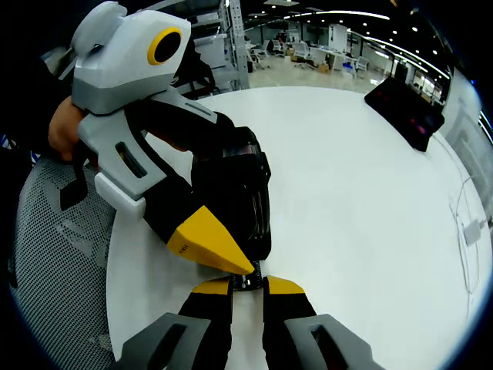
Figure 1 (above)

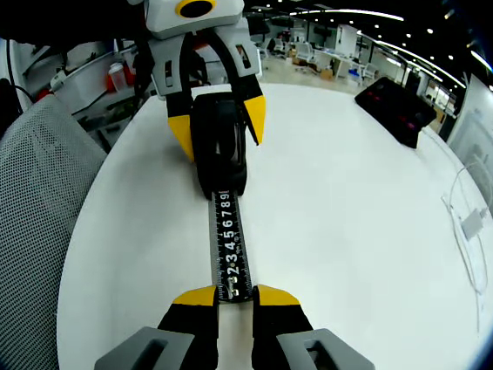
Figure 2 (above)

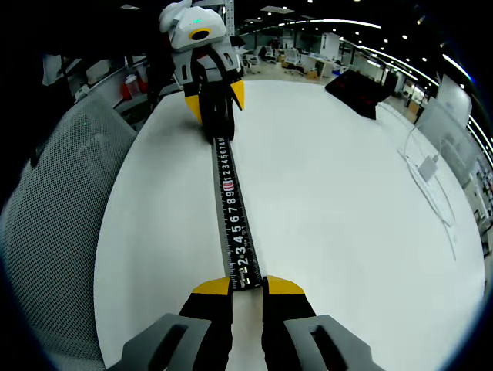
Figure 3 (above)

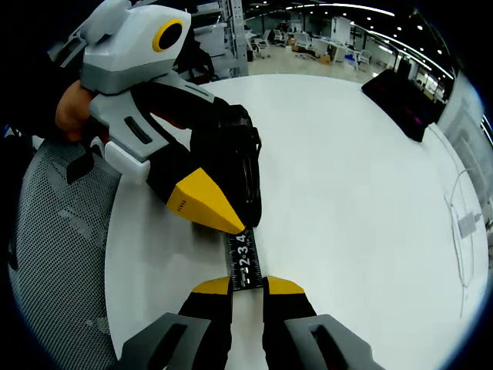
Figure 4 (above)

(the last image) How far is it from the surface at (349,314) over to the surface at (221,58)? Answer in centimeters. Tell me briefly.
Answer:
About 112.4 centimeters apart.
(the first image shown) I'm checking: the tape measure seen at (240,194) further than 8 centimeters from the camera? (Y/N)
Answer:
Y
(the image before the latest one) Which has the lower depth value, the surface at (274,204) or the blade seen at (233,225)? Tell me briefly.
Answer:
Going with the blade seen at (233,225).
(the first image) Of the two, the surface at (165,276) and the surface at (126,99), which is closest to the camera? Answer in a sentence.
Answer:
The surface at (126,99) is nearer the lens.
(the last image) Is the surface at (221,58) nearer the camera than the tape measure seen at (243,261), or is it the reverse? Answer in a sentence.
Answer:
It's the tape measure seen at (243,261).
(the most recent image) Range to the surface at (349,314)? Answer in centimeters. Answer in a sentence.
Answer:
The depth is 10.0 centimeters.
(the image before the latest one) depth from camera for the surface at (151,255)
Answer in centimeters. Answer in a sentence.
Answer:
The surface at (151,255) sits about 13.7 centimeters away.
